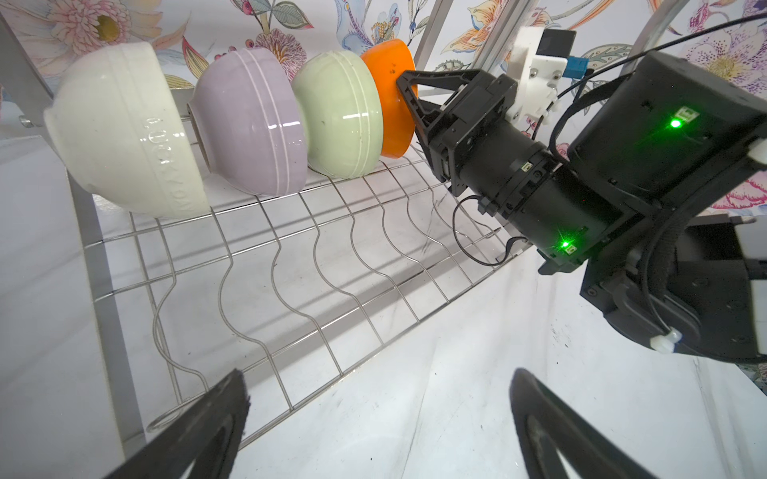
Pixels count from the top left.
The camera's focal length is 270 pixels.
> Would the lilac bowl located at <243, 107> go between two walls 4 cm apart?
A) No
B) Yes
A
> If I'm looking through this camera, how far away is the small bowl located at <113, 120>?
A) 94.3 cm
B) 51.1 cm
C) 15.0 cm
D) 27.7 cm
C
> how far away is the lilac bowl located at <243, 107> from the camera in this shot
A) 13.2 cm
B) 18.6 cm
B
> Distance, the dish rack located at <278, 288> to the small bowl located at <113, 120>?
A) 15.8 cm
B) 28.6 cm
A
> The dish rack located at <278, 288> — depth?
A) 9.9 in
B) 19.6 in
A
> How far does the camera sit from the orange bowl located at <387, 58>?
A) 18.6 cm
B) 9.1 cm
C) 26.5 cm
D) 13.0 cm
C
